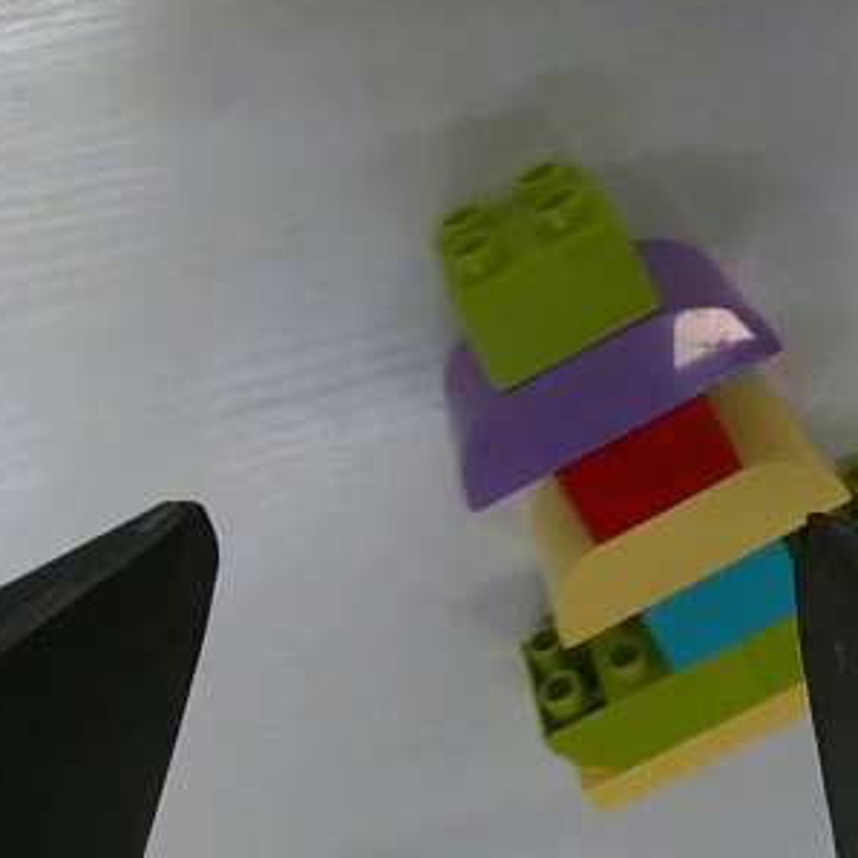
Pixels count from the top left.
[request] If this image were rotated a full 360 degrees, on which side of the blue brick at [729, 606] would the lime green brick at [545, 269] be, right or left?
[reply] Left.
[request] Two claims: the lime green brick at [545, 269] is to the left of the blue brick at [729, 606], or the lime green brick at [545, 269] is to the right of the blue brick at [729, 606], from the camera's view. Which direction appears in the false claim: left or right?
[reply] Right.
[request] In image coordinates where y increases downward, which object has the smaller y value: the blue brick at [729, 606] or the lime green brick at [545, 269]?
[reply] The lime green brick.
